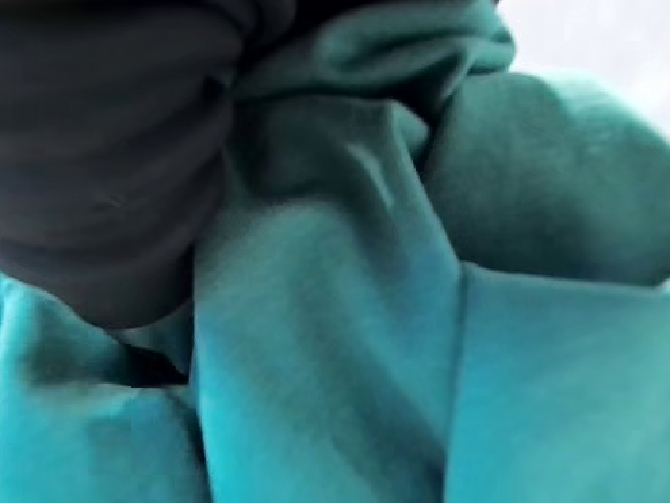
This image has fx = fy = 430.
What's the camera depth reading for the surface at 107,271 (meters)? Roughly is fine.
About 0.07 metres.
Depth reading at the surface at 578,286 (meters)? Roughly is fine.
About 0.07 metres.
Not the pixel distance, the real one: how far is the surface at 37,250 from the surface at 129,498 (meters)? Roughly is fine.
About 0.04 metres.
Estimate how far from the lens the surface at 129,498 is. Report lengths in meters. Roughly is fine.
About 0.07 metres.
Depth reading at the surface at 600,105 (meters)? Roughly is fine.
About 0.08 metres.
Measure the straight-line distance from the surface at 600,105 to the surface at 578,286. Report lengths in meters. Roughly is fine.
About 0.03 metres.
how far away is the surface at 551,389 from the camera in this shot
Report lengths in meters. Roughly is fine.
About 0.06 metres.
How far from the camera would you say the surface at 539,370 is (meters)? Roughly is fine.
About 0.06 metres.
